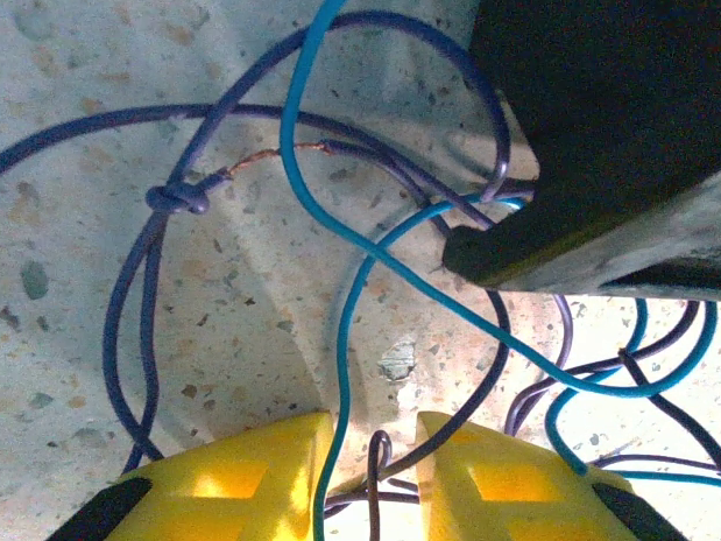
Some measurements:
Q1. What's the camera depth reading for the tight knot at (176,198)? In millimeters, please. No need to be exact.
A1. Roughly 63 mm.

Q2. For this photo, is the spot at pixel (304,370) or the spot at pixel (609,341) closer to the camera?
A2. The spot at pixel (304,370).

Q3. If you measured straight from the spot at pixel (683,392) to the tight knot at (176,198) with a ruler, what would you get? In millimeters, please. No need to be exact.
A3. Roughly 149 mm.

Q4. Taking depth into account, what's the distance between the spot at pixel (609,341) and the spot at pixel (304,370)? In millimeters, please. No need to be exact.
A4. Roughly 79 mm.

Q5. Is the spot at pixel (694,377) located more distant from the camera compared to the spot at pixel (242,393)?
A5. Yep.

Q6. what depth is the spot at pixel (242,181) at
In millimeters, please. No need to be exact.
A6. Roughly 70 mm.

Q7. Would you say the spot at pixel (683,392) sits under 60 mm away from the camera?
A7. Nope.

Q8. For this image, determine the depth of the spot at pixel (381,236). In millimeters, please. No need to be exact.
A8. Roughly 81 mm.

